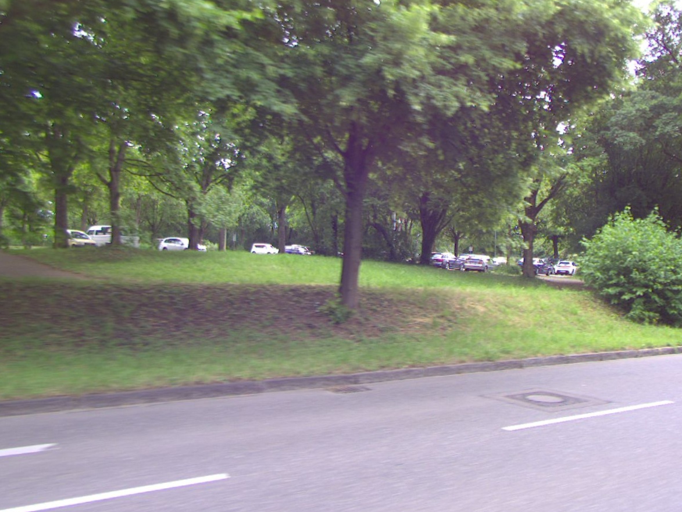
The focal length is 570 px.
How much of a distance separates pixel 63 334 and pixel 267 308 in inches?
161

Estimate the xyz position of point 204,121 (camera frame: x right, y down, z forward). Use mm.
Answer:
(-1848, -1746, 7812)

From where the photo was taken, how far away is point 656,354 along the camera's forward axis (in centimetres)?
1160

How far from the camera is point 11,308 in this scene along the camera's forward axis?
10.3m

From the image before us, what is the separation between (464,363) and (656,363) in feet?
12.0

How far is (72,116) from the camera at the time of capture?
12144 mm

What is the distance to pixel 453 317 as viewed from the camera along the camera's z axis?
13907 millimetres

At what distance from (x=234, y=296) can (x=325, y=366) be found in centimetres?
481

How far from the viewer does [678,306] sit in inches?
673

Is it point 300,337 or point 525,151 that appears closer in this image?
point 300,337

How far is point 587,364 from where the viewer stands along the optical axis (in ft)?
32.6

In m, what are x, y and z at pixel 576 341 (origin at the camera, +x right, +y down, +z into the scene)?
(4.88, 1.70, 11.76)

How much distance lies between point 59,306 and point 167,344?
2.78m

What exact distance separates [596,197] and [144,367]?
2705 cm

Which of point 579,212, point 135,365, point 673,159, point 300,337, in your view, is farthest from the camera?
point 579,212

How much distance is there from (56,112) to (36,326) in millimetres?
3935

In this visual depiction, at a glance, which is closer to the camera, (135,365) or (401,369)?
(135,365)

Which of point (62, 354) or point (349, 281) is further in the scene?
point (349, 281)

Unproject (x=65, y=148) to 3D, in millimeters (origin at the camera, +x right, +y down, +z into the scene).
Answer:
(-5253, -1968, 11034)

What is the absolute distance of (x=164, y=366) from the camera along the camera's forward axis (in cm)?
780

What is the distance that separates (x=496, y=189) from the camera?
45.5ft

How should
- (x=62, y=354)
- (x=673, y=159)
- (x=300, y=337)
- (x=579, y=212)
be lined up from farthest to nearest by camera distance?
1. (x=579, y=212)
2. (x=673, y=159)
3. (x=300, y=337)
4. (x=62, y=354)

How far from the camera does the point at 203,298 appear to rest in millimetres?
12277
